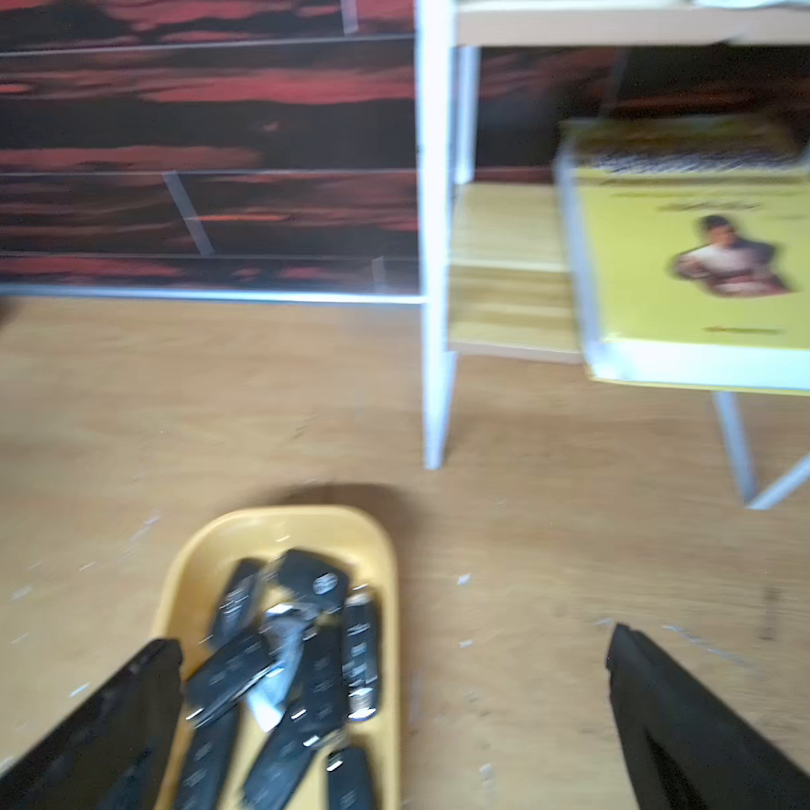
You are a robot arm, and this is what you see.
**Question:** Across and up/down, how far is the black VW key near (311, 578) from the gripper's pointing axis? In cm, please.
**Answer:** 6.3 cm left, 20.3 cm down

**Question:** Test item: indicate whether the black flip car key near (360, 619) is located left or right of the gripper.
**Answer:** Left

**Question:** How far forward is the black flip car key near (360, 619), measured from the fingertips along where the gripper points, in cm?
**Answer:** 18.1 cm

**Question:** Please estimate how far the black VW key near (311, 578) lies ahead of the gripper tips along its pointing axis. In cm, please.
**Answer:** 21.2 cm

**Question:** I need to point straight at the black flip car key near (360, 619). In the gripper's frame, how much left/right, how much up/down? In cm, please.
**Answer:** 2.1 cm left, 21.1 cm down

